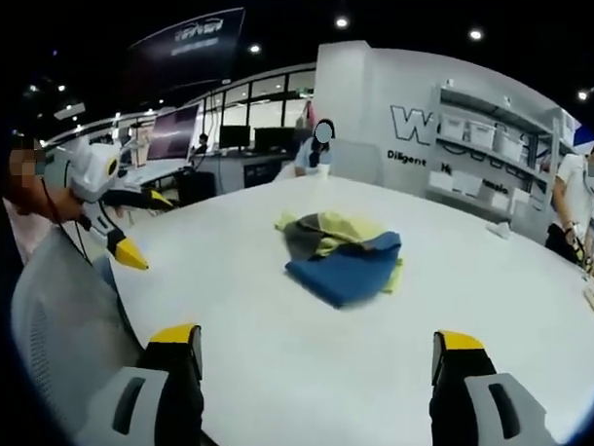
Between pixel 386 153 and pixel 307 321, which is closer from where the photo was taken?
pixel 307 321

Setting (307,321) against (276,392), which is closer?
(276,392)

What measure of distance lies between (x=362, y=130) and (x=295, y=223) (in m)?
2.48

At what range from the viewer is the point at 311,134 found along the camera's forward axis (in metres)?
2.44

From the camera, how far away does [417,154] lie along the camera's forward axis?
2228 mm

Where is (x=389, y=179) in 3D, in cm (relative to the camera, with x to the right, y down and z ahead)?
(122.8, -59.6, 251.9)

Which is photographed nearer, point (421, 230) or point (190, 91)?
point (421, 230)

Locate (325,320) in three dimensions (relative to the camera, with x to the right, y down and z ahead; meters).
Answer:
(0.037, 0.129, 0.249)

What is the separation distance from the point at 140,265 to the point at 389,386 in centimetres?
32.0

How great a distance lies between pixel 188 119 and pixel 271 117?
370.6 cm

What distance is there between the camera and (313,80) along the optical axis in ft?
10.34

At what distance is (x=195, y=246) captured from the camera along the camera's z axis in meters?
0.41

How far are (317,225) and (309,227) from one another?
0.03 metres

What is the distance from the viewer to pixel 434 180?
5.653 feet

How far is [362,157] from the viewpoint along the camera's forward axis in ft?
4.56

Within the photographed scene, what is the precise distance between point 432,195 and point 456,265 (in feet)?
7.19

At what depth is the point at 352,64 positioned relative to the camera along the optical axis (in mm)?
2130

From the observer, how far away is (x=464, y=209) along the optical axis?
1887 mm

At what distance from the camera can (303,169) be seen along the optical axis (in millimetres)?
2112

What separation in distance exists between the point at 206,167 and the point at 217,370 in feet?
9.13

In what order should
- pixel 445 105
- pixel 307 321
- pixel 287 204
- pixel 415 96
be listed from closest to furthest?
pixel 307 321 → pixel 287 204 → pixel 445 105 → pixel 415 96

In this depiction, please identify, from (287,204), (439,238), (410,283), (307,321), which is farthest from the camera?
(287,204)

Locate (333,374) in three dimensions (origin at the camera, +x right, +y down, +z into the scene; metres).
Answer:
(0.036, 0.160, 0.173)
